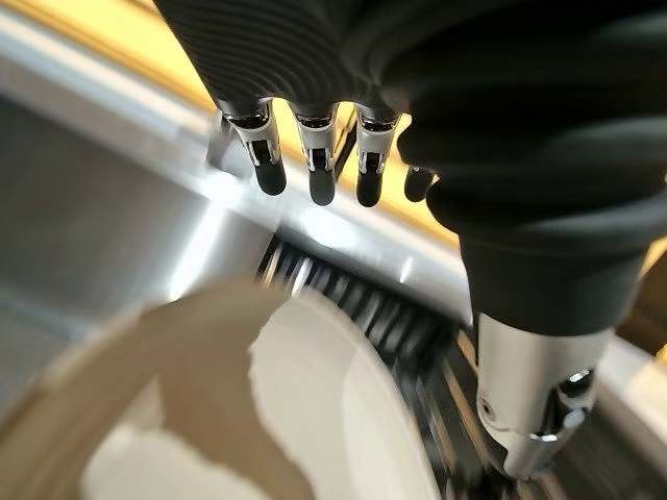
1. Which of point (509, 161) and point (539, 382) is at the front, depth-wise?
Comparing point (509, 161) with point (539, 382), the nearer to the camera is point (509, 161).
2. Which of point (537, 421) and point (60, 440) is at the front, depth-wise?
Comparing point (537, 421) with point (60, 440), the nearer to the camera is point (537, 421).
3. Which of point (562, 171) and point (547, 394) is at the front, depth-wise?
Comparing point (562, 171) with point (547, 394), the nearer to the camera is point (562, 171).
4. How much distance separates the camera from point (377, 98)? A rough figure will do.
Looking through the camera, point (377, 98) is about 8 centimetres away.
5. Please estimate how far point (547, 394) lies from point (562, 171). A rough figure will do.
The Euclidean distance from point (547, 394) to point (562, 171) measures 5 centimetres.
